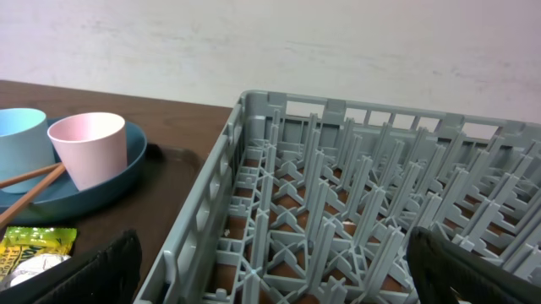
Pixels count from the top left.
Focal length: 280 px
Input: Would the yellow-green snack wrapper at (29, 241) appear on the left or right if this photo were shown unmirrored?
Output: Left
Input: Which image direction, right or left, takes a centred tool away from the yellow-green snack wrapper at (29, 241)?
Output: Right
